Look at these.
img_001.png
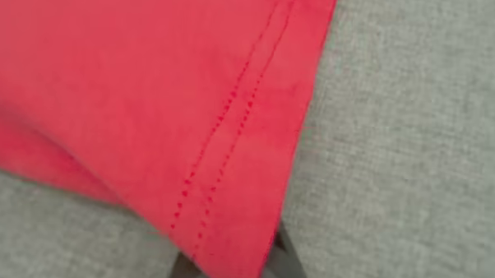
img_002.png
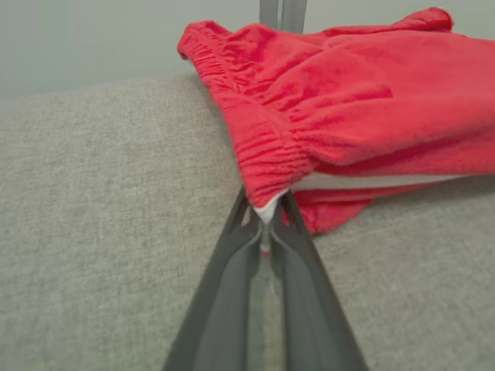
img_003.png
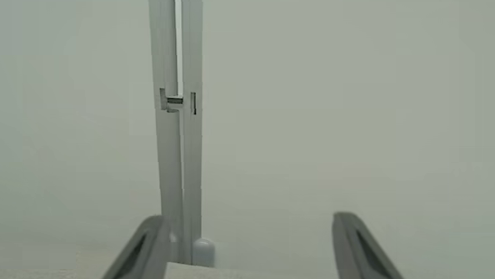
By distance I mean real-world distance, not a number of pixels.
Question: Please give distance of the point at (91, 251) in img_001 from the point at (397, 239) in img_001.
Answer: Roughly 7.6 cm.

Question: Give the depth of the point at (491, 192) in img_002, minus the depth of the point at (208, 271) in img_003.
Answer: -30.3 cm.

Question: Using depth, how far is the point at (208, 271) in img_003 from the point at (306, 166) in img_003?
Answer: Roughly 28.8 cm.

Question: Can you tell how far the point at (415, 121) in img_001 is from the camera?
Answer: Roughly 12.4 cm.

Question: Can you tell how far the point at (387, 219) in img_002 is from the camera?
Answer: Roughly 11.8 cm.

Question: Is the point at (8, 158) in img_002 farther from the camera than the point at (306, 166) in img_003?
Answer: No.

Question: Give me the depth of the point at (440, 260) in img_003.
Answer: Roughly 67.1 cm.

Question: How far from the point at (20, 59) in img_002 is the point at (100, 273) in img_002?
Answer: Roughly 47.8 cm.

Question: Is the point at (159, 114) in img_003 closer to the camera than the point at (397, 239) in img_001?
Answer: No.

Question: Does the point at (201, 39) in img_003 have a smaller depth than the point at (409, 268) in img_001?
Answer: No.

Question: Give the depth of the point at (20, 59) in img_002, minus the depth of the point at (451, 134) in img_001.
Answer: 30.5 cm.

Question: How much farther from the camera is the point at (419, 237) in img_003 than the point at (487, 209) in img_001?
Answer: 55.6 cm.

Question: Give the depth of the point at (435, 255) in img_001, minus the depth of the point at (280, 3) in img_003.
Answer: -50.8 cm.

